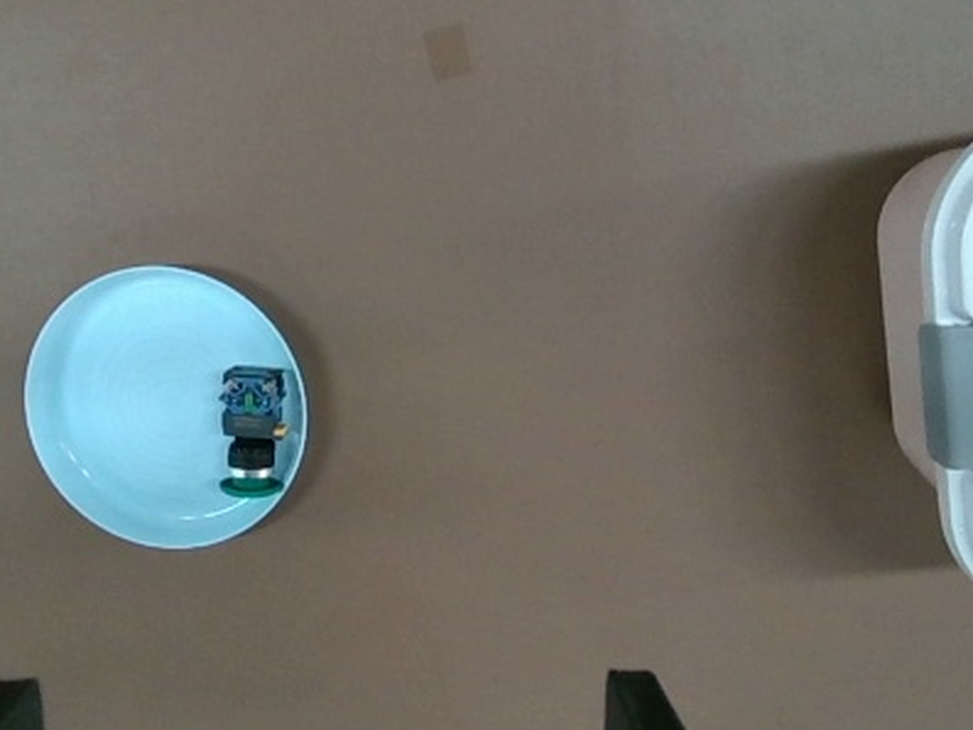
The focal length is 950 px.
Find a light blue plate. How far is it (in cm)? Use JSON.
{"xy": [128, 363], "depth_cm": 61.3}
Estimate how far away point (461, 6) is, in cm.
55.0
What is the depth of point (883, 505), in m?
0.573
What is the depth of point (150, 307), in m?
0.603
